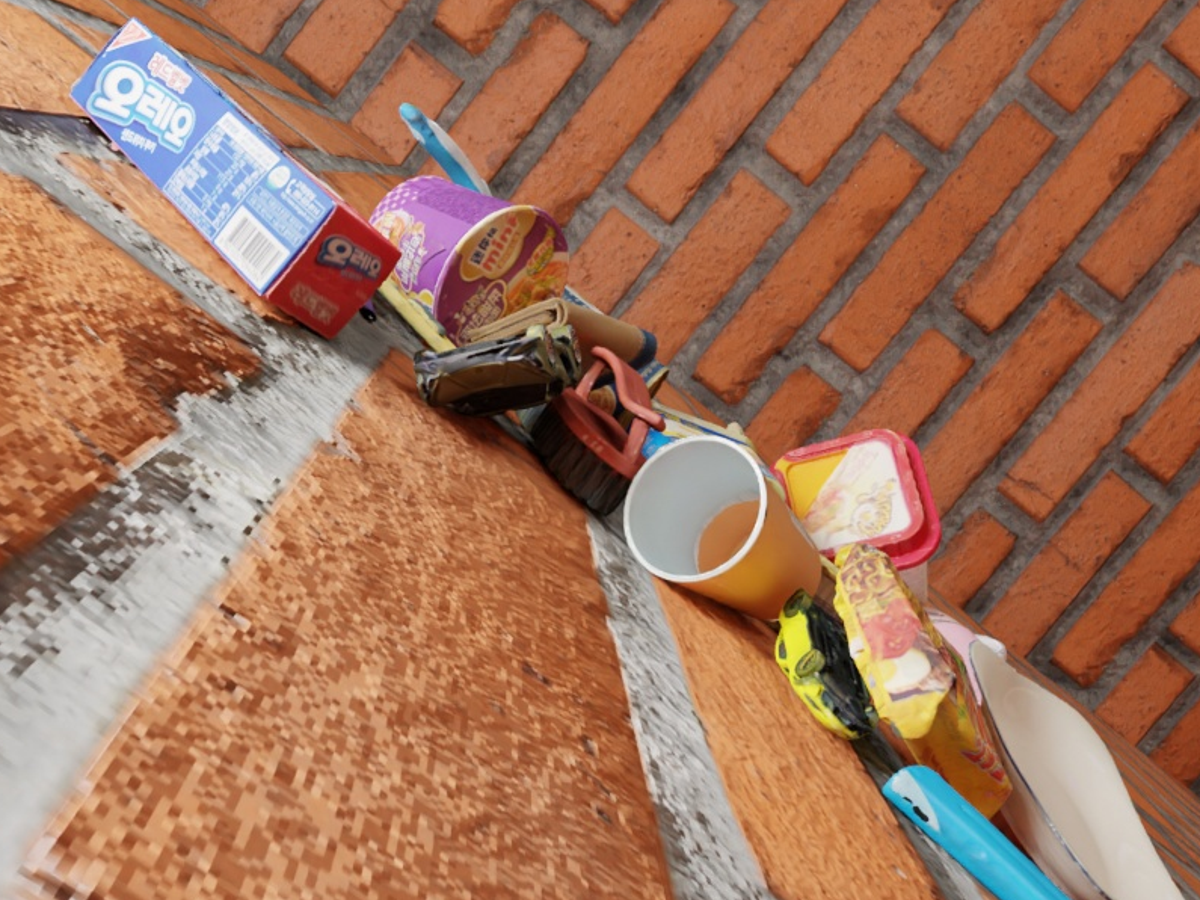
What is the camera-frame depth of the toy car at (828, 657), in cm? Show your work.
Opposite edges: (798, 591), (854, 740)
Real size across the line of sight ≈ 8.0 cm
Size in the image = sqrt((854 - 798)^2 + (740 - 591)^2) = 159 px
Focal length ≈ 1390 px
Depth = focal length * real size / size in the image = 1390 * 8.0 / 159 = 69.9 cm
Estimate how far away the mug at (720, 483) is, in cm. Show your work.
Opposite edges: (660, 448), (772, 621)
Real size across the line of sight ≈ 11.2 cm
Size in the image = sqrt((772 - 660)^2 + (621 - 448)^2) = 206 px
Depth = focal length * real size / size in the image = 1390 * 11.2 / 206 = 75.6 cm
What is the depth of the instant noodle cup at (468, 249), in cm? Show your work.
Opposite edges: (395, 282), (546, 211)
Real size across the line of sight ≈ 10.8 cm
Size in the image = sqrt((546 - 395)^2 + (282 - 211)^2) = 167 px
Depth = focal length * real size / size in the image = 1390 * 10.8 / 167 = 89.9 cm
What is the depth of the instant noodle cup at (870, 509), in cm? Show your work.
Opposite edges: (912, 440), (912, 590)
Real size across the line of sight ≈ 11.1 cm
Size in the image = 590 - 440 = 150 px
Depth = focal length * real size / size in the image = 1390 * 11.1 / 150 = 102.9 cm
